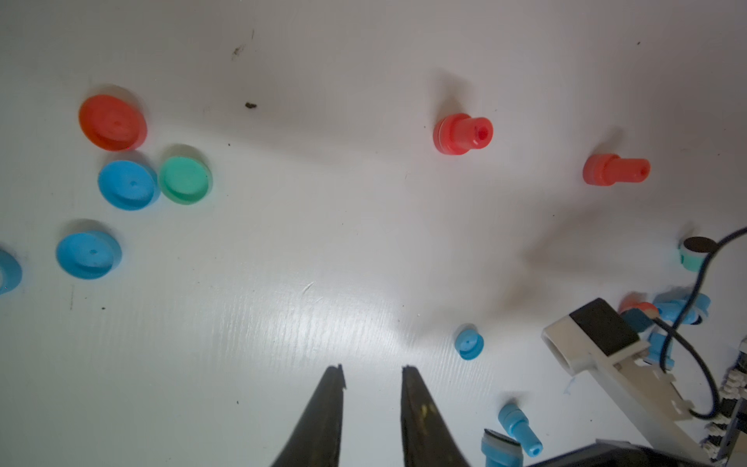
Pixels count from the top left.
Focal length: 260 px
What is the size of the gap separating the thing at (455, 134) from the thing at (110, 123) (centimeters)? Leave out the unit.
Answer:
17.5
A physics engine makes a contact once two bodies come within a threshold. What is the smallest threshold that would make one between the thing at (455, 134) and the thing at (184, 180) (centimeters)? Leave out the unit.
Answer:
14.8
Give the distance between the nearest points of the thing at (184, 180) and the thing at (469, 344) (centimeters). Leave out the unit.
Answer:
22.7
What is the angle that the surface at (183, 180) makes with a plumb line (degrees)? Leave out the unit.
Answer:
83
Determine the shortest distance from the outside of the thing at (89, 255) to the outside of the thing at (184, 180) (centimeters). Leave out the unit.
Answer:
3.8
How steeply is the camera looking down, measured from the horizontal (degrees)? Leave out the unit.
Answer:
69
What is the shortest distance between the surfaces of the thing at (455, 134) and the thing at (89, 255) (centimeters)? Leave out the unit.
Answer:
20.9
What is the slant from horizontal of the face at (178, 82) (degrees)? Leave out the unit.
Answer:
0
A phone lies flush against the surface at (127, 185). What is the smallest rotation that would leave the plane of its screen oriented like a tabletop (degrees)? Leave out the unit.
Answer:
11
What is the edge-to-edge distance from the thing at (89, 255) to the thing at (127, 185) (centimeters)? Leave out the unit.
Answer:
1.6
